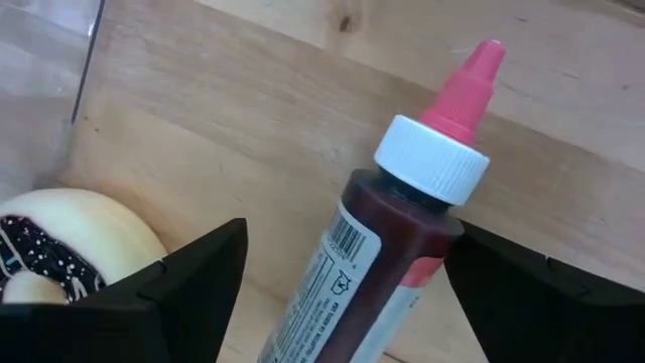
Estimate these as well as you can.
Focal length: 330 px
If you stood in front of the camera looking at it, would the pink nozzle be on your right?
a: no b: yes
a

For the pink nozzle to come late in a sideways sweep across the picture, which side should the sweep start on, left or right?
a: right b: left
b

